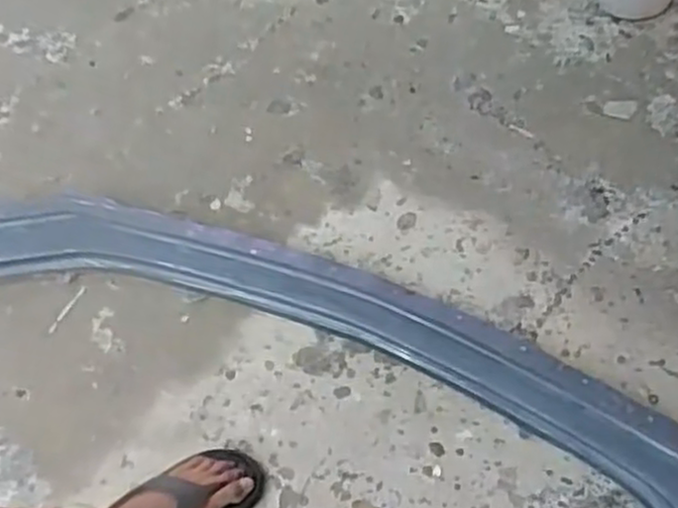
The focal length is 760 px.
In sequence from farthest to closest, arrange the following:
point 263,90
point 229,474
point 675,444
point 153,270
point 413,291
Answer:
point 263,90 > point 153,270 > point 413,291 > point 229,474 > point 675,444

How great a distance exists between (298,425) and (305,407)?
30 mm

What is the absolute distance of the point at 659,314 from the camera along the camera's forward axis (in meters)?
1.151

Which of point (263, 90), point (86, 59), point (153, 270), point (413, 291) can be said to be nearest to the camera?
point (413, 291)

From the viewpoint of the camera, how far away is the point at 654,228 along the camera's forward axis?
48.38 inches

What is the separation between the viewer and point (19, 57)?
191.1cm

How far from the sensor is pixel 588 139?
1364mm

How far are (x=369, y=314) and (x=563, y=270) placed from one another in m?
0.334

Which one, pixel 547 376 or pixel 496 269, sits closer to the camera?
pixel 547 376

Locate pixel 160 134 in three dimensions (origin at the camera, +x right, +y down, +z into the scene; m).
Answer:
(-0.360, -0.244, 1.648)

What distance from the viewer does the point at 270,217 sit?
142.9cm

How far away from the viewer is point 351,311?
1.240m

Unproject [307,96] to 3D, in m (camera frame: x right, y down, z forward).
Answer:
(-0.059, -0.323, 1.604)

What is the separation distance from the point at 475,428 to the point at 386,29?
94.0cm

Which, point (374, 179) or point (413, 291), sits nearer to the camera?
point (413, 291)

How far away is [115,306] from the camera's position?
1.392 metres

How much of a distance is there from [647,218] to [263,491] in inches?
30.42

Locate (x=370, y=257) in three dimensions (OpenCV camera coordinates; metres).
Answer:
(0.057, 0.008, 1.316)

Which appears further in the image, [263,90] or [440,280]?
[263,90]

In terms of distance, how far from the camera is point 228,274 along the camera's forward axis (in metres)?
1.320

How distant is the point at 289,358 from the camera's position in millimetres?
1249

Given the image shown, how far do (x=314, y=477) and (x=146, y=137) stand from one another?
0.850 m

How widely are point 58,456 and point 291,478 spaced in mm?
391
